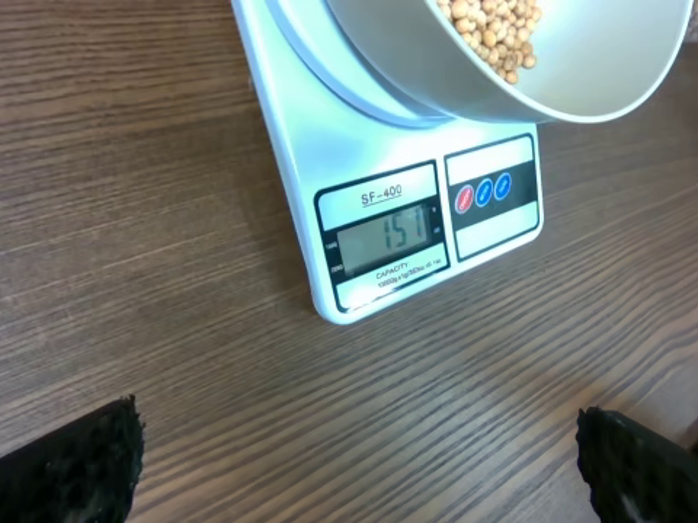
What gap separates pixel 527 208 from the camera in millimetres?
261

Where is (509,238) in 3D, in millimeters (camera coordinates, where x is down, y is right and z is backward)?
(-13, 89, -258)

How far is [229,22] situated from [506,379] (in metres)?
0.241

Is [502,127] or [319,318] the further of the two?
[502,127]

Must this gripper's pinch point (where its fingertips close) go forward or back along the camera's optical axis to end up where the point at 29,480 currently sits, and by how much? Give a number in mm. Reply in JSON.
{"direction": "back", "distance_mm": 27}

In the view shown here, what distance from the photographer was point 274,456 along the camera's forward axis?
0.696 feet

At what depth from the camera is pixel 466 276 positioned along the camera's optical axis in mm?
264

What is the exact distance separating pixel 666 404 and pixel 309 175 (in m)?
0.375

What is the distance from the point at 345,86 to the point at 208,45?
5.9cm

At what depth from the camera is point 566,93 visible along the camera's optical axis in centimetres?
18.8

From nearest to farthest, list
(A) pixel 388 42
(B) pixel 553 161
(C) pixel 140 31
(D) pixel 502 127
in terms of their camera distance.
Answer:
(A) pixel 388 42 < (C) pixel 140 31 < (D) pixel 502 127 < (B) pixel 553 161

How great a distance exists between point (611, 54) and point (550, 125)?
0.105 metres

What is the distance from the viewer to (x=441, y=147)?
22.2 centimetres

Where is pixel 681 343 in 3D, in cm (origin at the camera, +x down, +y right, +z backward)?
(7.0, 28.5, -38.7)

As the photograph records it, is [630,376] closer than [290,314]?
No

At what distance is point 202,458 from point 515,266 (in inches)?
7.84

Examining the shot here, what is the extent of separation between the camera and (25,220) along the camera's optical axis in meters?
0.166

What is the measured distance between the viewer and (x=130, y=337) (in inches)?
7.19

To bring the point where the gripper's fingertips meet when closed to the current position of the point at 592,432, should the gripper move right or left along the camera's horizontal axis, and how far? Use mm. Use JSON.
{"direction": "right", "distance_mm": 49}

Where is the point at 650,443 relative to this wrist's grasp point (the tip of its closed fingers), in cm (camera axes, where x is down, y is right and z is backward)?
(-0.4, 4.6, 2.0)

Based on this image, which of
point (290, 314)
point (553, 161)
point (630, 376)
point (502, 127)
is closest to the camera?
point (290, 314)

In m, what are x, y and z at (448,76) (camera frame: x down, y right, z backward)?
(-0.055, 0.030, -0.138)

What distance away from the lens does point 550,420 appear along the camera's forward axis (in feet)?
1.001

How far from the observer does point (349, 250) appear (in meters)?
0.204

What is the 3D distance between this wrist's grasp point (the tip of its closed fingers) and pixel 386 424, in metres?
0.155

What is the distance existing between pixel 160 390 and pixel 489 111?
0.524ft

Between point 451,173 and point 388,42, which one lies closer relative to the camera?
point 388,42
